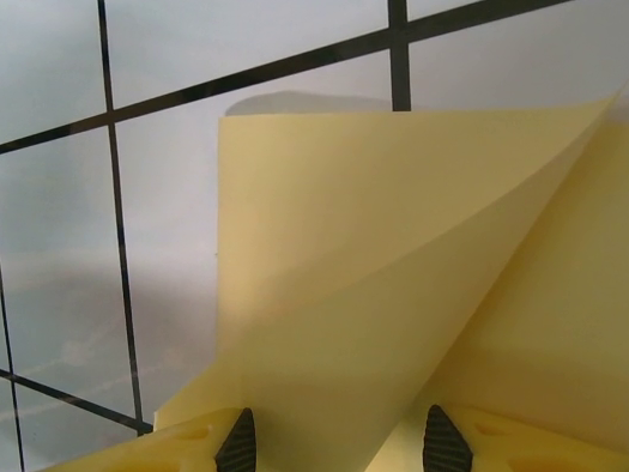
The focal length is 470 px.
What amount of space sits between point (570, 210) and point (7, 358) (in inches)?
9.40

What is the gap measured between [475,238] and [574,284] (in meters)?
0.018

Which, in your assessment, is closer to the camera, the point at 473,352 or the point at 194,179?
the point at 473,352

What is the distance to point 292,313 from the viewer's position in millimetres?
104

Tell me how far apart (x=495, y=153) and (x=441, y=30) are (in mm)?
25

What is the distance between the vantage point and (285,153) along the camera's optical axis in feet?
0.352

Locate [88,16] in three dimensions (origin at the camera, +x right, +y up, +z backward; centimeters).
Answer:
(-7.1, 6.9, -15.4)

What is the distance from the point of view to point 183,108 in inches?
5.10

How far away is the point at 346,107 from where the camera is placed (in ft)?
0.323

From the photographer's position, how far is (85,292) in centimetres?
16.9

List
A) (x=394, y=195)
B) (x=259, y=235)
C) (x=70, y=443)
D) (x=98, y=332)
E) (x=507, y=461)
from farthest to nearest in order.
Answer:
1. (x=70, y=443)
2. (x=98, y=332)
3. (x=259, y=235)
4. (x=394, y=195)
5. (x=507, y=461)

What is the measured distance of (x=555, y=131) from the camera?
2.96 inches

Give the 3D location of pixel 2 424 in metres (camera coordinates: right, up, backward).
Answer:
(-0.150, -0.091, -0.228)

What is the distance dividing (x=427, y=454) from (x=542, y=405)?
0.025 m

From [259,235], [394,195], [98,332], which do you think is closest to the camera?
[394,195]

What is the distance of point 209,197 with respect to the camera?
0.414 ft

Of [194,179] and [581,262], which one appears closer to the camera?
[581,262]

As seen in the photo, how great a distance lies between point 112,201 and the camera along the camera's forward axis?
0.154 meters

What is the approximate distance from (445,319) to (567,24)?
0.171 ft

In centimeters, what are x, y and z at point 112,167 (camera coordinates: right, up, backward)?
(-6.4, 2.2, -15.3)

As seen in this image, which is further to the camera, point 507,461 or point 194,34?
point 194,34

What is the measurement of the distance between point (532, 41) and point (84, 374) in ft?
0.579

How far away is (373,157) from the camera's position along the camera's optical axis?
0.307 ft
